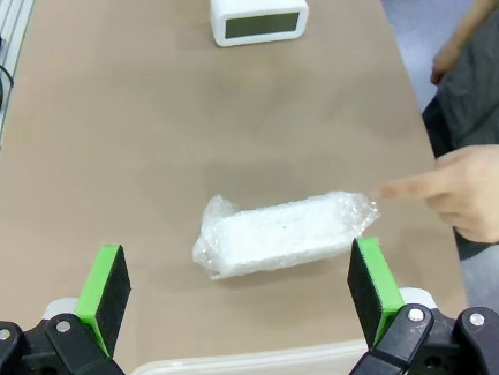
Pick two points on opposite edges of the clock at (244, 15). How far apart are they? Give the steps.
Real span ≈ 13.8 cm
Edges: (211, 20), (307, 8)
Span in the image = sqrt((307 - 211)^2 + (20 - 8)^2) = 97 px
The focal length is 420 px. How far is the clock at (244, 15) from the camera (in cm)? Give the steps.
Distance from the camera = focal length * real span / span in the image = 420 * 13.8 / 97 = 59.8 cm
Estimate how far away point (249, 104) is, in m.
0.568
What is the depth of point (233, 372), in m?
0.388
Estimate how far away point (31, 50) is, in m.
0.594
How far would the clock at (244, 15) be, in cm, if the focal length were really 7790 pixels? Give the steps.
Distance from the camera = focal length * real span / span in the image = 7790 * 13.8 / 97 = 1108.3 cm
